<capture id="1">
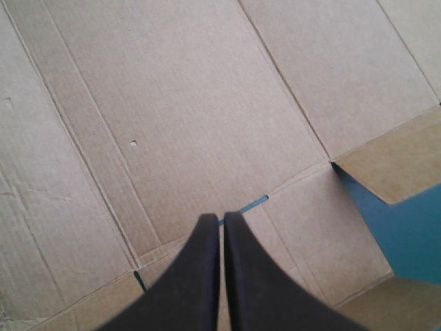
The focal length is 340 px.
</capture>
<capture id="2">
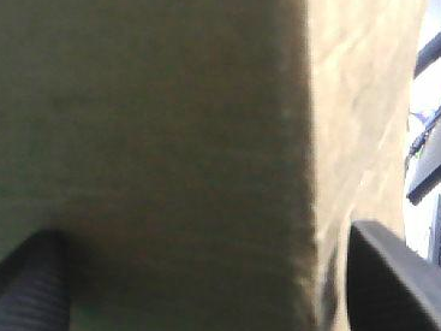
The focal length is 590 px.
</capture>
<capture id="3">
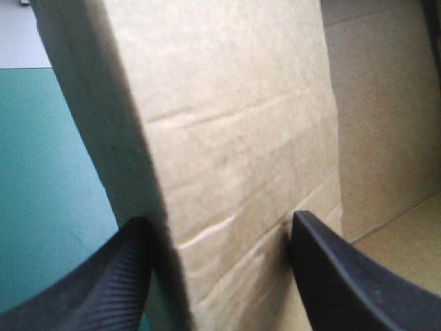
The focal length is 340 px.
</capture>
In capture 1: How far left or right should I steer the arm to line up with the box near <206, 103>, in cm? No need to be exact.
left 1cm
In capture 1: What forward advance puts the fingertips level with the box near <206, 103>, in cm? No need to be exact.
18cm
